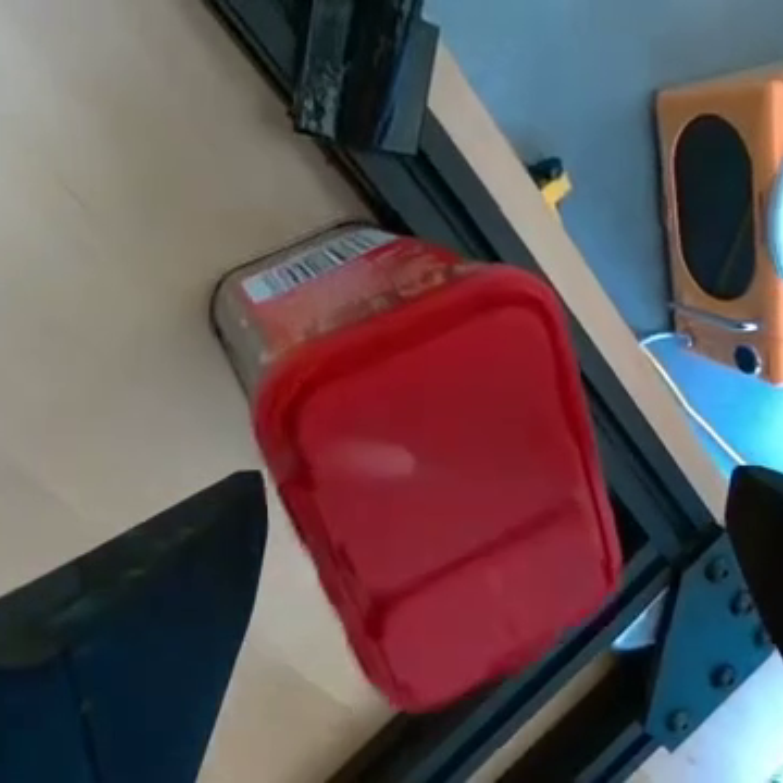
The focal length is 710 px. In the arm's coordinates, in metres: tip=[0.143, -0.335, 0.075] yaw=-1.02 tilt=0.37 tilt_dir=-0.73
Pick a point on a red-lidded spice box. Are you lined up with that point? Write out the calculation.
Red-lidded spice box: pixel (425, 470)
Spot straight below the gripper: (489, 511)
Offset right in the image ≈ -0.012 m
Offset up in the image ≈ 0.010 m
Image right, in the arm's axes = (cos(yaw), sin(yaw)) = (cos(-1.02), sin(-1.02)) = (0.523, -0.852)
Image up, in the arm's axes = (-sin(yaw), cos(yaw)) = (0.852, 0.523)
Move = offset right · image right + offset up · image up = -0.012 · (0.523, -0.852) + 0.010 · (0.852, 0.523) = (0.002, 0.015) m
Goal = tip + move = (0.143, -0.335) + (0.002, 0.015) = (0.145, -0.320) m
Distance to move = √(0.002² + 0.015²) = 0.015 m
Lined up (within 0.02 m)? 0.015 < 0.02, so yes
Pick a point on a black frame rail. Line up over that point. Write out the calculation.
Black frame rail: pixel (462, 212)
Spot straight below the gripper: (489, 511)
Offset right in the image ≈ 0.021 m (measured parallel to the ground, though from here the point appears left of the landing spot)
Offset up in the image ≈ 0.045 m
Image right, in the arm's axes = (cos(yaw), sin(yaw)) = (cos(-1.02), sin(-1.02)) = (0.523, -0.852)
Image up, in the arm's axes = (-sin(yaw), cos(yaw)) = (0.852, 0.523)
Move = offset right · image right + offset up · image up = 0.021 · (0.523, -0.852) + 0.045 · (0.852, 0.523) = (0.049, 0.006) m
Goal = tip + move = (0.143, -0.335) + (0.049, 0.006) = (0.192, -0.329) m
Distance to move = √(0.049² + 0.006²) = 0.049 m
Lined up before moving (within 0.02 m)? 0.049 ≥ 0.02, so no
